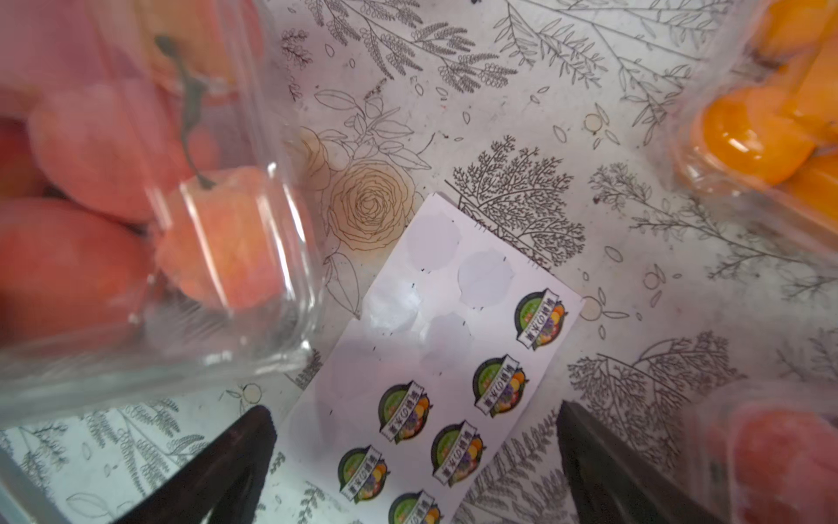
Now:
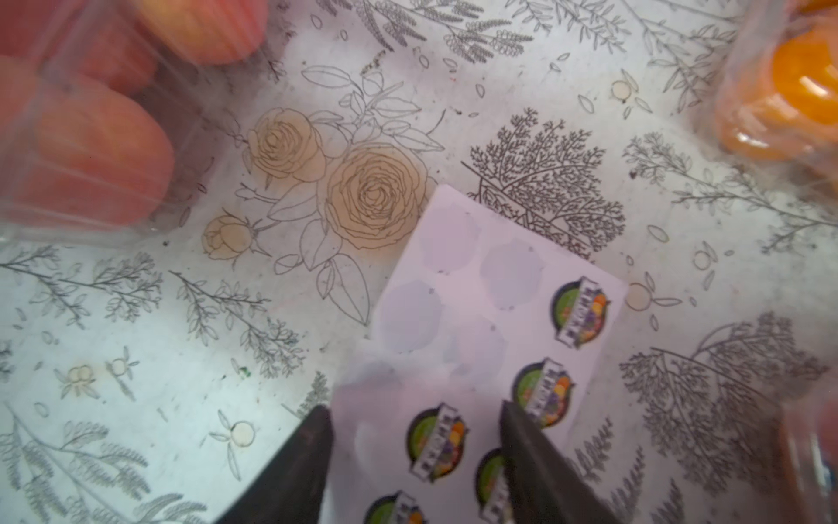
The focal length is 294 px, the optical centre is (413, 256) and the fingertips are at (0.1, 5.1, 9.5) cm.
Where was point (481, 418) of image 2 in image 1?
[444, 397]
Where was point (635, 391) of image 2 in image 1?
[579, 389]
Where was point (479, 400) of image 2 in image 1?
[443, 383]
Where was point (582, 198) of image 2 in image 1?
[548, 219]
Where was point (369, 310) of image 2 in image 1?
[359, 301]
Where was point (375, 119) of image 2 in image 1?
[374, 139]
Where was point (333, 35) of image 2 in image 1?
[343, 63]
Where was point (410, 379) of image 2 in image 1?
[389, 357]
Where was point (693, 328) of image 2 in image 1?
[637, 340]
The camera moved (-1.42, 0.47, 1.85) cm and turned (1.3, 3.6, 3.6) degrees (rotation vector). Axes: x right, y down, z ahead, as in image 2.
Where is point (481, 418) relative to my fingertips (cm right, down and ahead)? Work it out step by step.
Same point in image 1: (444, 397)
Lens distortion: small
Without the rotation = (444, 397) rotated by (-1.3, -3.6, -3.6) degrees = (435, 403)
Disparity in x = 435 − 481 = -46 px
Pixels from centre = 435 − 413 = 22 px
Depth = (focal length × move right − pixels from centre × move ahead) / disparity = (294 × (-1.42) − 22 × 1.85) / (-46) = (-417.48 − 40.7) / (-46) = -458.18 / (-46) = 10.0 cm
Right of the camera ≈ 2.3 cm
Down from the camera ≈ 5.1 cm
Offset = (right, down, depth) − fingertips = (2.3, 5.1, 10.0) − (0.1, 5.1, 9.5) = (2.2, 0.0, 0.5) cm
Between the fingers? maybe
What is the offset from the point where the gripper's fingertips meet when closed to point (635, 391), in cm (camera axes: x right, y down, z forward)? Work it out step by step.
Same point in image 1: (579, 389)
Lens distortion: small
Without the rotation = (579, 389) rotated by (-1.3, -3.6, -3.6) degrees = (565, 383)
Disparity in x = 565 − 635 = -70 px
Pixels from centre = 565 − 413 = 152 px
Depth = (focal length × move right − pixels from centre × move ahead) / disparity = (294 × (-1.42) − 152 × 1.85) / (-70) = (-417.48 − 281.2) / (-70) = -698.68 / (-70) = 10.0 cm
Right of the camera ≈ 7.5 cm
Down from the camera ≈ 4.3 cm
Offset = (right, down, depth) − fingertips = (7.5, 4.3, 10.0) − (0.1, 5.1, 9.5) = (7.4, -0.8, 0.5) cm
Between the fingers? no
